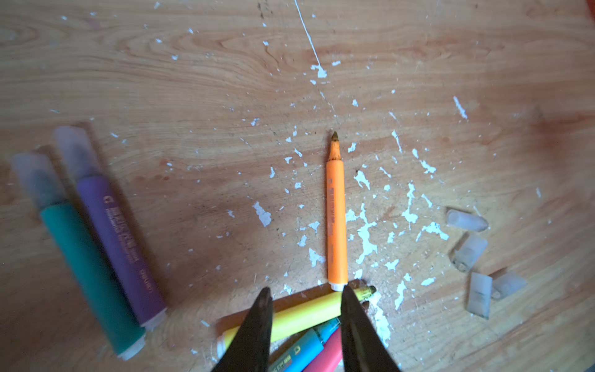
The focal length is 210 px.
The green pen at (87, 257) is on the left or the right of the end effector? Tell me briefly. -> The green pen at (87, 257)? left.
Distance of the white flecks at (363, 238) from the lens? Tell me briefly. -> Roughly 18.8 cm.
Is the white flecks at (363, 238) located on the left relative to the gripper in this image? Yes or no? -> no
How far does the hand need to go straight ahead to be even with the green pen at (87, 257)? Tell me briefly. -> About 3.5 cm, forward only.
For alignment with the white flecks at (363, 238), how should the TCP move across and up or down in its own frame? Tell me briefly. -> It's 5.7 cm right and 4.1 cm down.
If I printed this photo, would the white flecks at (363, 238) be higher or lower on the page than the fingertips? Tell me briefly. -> In the photo, the white flecks at (363, 238) appears higher than the fingertips.
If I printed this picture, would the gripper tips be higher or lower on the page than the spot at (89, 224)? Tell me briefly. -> In the picture, the gripper tips appear lower than the spot at (89, 224).
